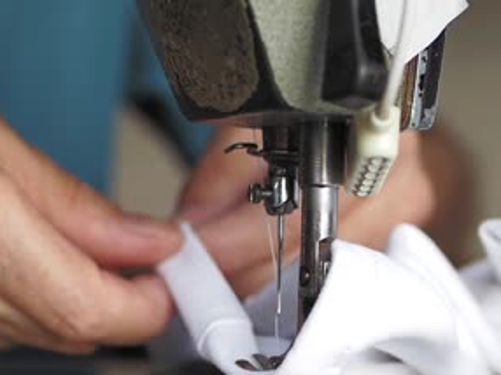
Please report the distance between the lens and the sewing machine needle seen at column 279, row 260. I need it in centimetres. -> ~44.3 cm
